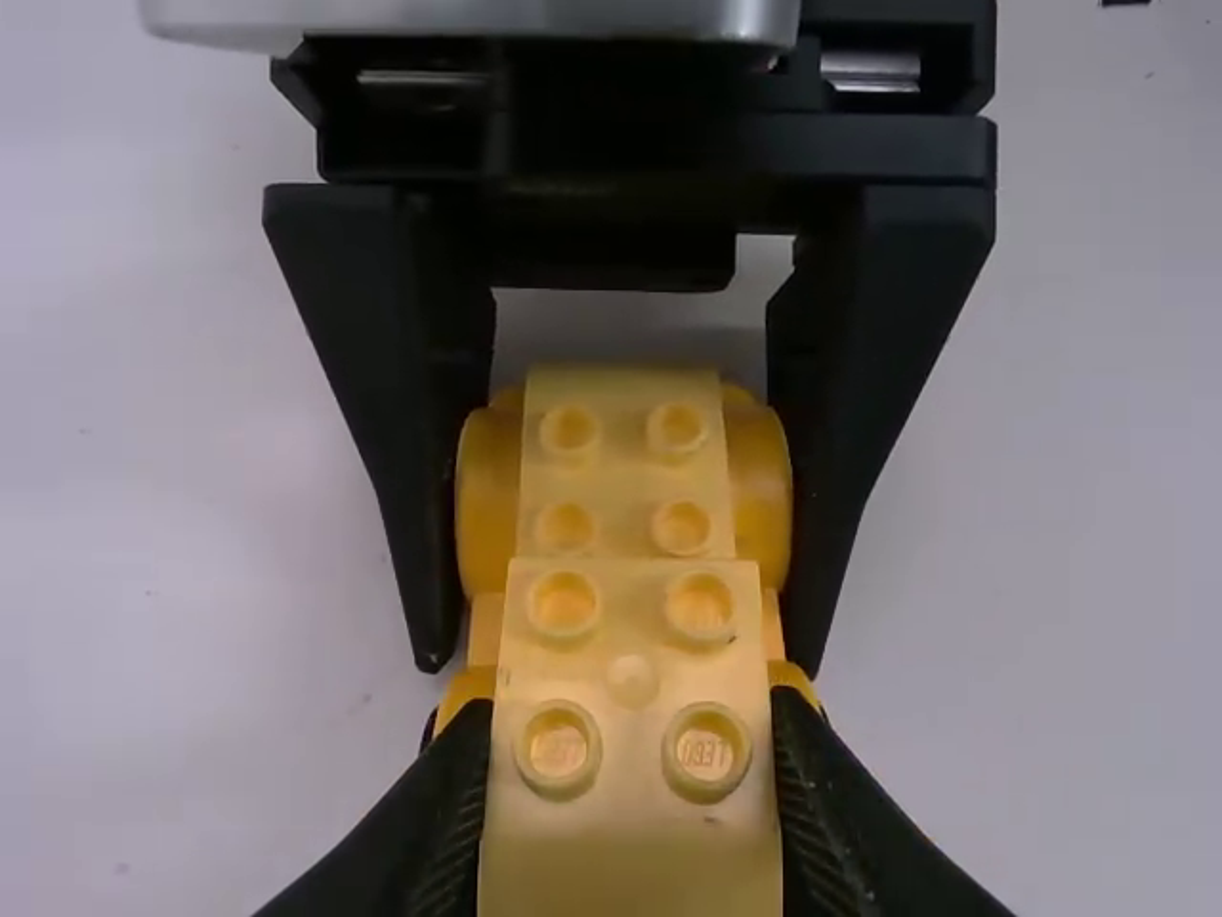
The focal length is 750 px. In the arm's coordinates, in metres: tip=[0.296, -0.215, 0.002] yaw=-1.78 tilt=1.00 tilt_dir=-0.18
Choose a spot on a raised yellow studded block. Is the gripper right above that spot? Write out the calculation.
Raised yellow studded block: pixel (632, 660)
Spot straight below the gripper: (631, 736)
Offset right in the picture ≈ 0.002 m
Offset up in the picture ≈ 0.006 m
Picture right, in the arm's axes = (cos(yaw), sin(yaw)) = (cos(-1.78), sin(-1.78)) = (-0.208, -0.978)
Picture up, in the arm's axes = (-sin(yaw), cos(yaw)) = (0.978, -0.208)
Move = offset right × picture right + offset up × picture up = 0.002 × (-0.208, -0.978) + 0.006 × (0.978, -0.208) = (0.005, -0.003) m
Target = tip + move = (0.296, -0.215) + (0.005, -0.003) = (0.301, -0.218) m
Distance to move = √(0.005² + (-0.003)²) = 0.006 m
Lined up (within 0.02 m)? 0.006 < 0.02, so yes
